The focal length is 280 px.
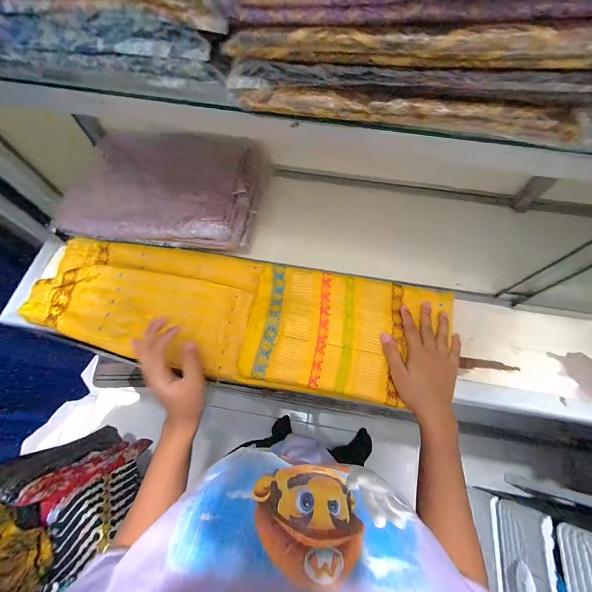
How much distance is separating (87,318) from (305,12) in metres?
0.440

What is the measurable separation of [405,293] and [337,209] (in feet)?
1.105

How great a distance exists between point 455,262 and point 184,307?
55.6 cm

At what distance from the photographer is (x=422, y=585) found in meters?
0.207

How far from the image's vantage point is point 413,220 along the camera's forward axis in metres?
0.639

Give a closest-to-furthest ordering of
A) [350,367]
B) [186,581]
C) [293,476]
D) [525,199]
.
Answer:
[186,581] → [293,476] → [350,367] → [525,199]

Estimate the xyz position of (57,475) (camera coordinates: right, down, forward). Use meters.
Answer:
(-0.512, 0.385, 0.598)

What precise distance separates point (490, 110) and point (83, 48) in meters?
0.354

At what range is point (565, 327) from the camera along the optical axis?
43.6 cm

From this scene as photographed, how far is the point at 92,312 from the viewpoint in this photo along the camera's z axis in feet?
1.341

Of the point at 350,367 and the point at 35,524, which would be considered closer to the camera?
the point at 350,367

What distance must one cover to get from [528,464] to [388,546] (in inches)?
53.29

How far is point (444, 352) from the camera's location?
38.9cm

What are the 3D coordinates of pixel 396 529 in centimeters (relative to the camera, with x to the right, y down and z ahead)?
(8.8, 20.4, 24.3)

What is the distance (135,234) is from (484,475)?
1.665m

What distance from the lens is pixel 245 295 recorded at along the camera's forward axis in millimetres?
436

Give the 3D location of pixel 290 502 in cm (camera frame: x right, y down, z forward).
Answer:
(-0.5, 19.1, 25.8)

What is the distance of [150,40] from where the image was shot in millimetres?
233

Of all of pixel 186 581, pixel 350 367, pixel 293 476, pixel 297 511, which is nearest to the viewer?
pixel 186 581

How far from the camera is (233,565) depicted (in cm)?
20.9

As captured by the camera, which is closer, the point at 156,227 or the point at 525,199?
the point at 156,227

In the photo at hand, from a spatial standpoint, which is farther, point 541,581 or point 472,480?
point 472,480

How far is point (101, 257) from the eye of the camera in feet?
1.475
